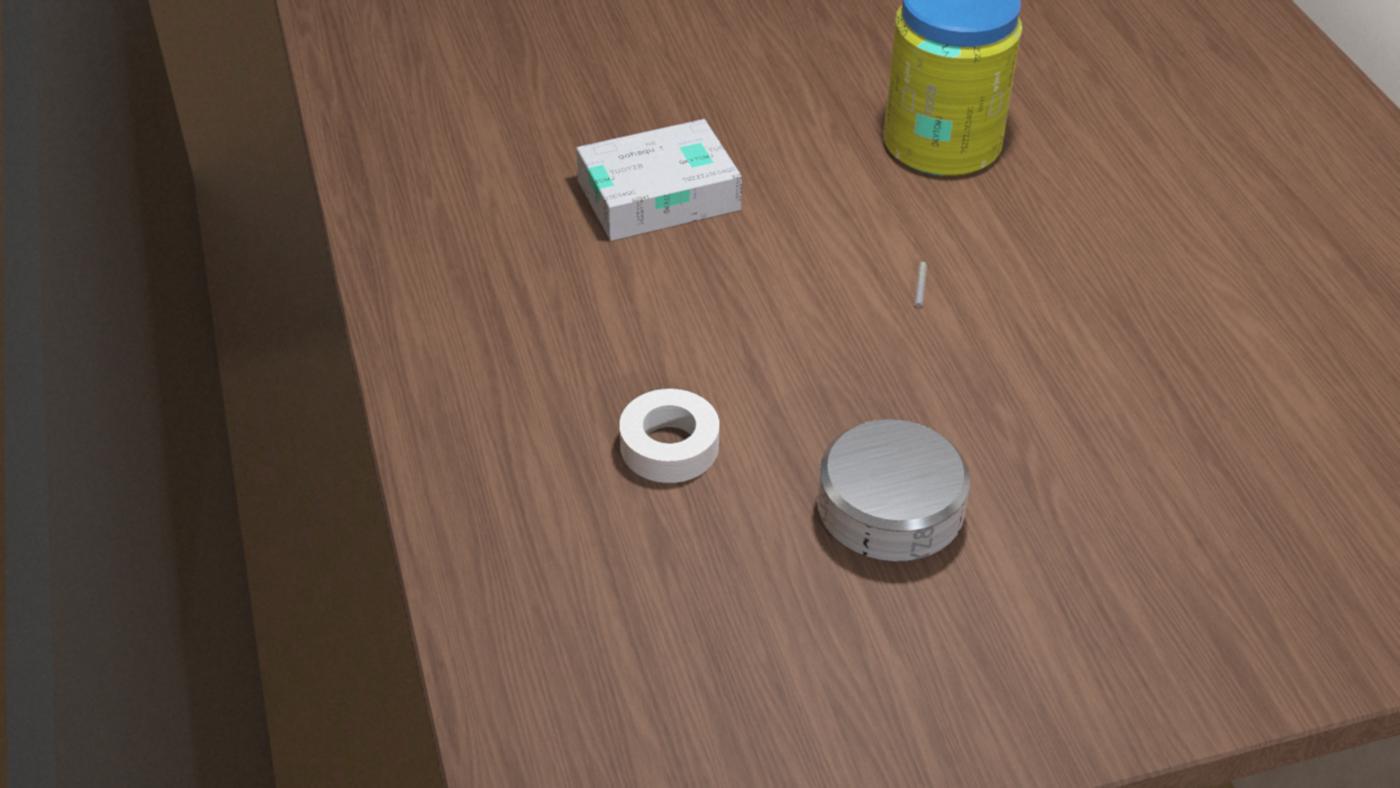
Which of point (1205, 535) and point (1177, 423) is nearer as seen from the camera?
point (1205, 535)

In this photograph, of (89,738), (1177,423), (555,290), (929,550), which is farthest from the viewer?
(555,290)

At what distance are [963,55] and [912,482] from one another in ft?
1.088

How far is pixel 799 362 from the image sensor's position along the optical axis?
3.483ft

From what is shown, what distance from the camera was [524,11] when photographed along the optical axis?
1.343m

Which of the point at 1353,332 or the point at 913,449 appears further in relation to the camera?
the point at 1353,332

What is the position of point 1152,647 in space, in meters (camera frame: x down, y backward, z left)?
(0.137, -0.908, -0.244)

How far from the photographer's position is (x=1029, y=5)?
53.40 inches

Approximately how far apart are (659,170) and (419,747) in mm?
972

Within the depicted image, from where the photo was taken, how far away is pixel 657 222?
114.7 centimetres

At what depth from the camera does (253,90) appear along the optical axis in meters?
2.788

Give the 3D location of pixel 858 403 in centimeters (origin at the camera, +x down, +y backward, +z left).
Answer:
(0.6, -103.6, -9.8)

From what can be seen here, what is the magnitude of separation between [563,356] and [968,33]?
1.125 ft

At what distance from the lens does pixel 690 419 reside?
100.8 centimetres

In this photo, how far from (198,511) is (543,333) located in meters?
0.671

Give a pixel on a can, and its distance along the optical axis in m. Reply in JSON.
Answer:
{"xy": [893, 490], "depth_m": 0.939}

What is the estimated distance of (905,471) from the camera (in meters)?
0.950

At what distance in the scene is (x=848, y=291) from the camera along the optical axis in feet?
3.640
